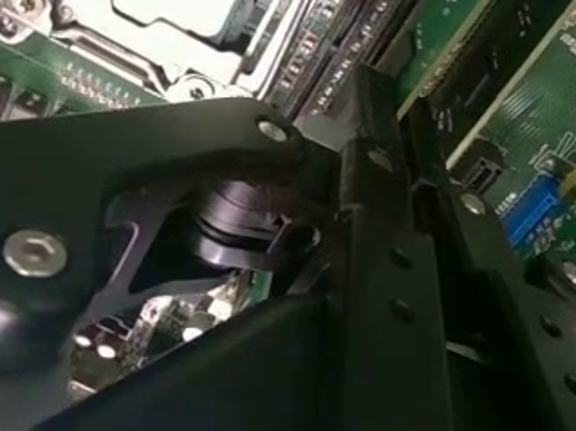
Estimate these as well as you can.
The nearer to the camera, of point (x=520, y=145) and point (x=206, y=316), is point (x=520, y=145).
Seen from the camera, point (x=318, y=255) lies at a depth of 10.6 cm.
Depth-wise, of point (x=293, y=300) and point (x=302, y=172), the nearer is point (x=293, y=300).
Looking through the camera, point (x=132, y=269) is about 10.1 cm away.
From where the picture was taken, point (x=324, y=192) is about 12.1 cm away.
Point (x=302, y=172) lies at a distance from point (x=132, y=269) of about 3.4 cm.
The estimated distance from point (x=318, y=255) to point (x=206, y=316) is 13.0 cm.
